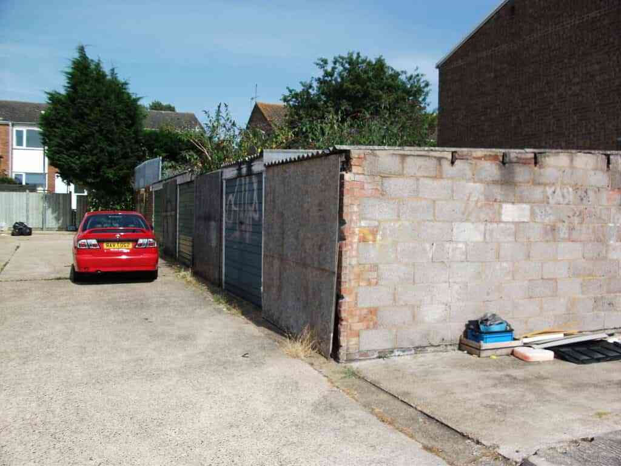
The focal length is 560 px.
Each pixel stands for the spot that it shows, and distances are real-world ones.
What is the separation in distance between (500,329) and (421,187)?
1.90 m

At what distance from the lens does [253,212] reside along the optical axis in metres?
9.20

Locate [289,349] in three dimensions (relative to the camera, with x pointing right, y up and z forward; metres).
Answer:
(-0.24, -1.35, 6.46)

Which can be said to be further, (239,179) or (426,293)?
(239,179)

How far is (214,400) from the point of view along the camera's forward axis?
491 centimetres

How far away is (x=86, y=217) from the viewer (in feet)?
39.7

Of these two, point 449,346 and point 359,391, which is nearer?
point 359,391

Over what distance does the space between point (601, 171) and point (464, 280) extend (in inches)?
103

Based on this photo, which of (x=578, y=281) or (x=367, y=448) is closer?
(x=367, y=448)

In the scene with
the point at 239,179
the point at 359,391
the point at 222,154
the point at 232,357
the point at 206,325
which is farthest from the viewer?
the point at 222,154

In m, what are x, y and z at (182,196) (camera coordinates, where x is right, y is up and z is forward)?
(-3.45, 0.98, 15.09)

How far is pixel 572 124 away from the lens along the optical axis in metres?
17.2

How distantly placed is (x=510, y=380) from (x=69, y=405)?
4126 mm

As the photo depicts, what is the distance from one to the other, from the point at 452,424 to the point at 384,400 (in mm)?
740

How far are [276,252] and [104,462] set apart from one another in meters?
4.52

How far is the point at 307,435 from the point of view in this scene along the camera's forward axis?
13.8ft

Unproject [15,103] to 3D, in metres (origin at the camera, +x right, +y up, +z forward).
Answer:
(-23.62, 10.37, 44.66)

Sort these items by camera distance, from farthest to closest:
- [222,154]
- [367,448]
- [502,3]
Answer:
[502,3] → [222,154] → [367,448]

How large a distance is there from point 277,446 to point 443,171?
3822 millimetres

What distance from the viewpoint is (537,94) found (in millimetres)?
18562

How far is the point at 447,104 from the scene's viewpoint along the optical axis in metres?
23.2

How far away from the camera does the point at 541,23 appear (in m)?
18.5

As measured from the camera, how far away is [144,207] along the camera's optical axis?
2359 cm
